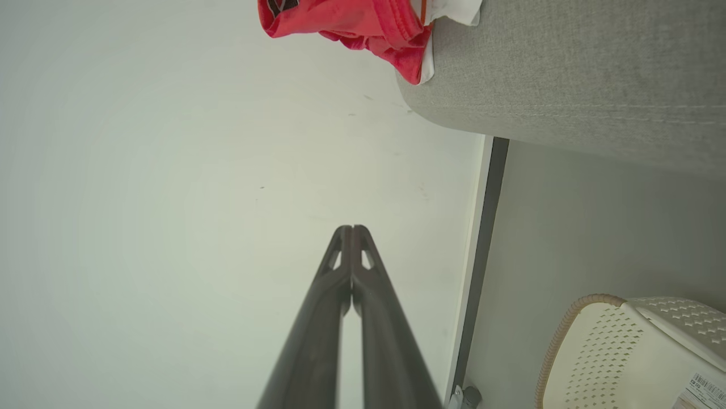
the surface at column 471, row 63 distance from viewpoint (millimetres)	220
the sofa at column 568, row 74 depth from viewpoint (millimetres)	145
point-to-point distance the clothing at column 351, row 22–the sofa at column 568, row 74 (millimetres)	151
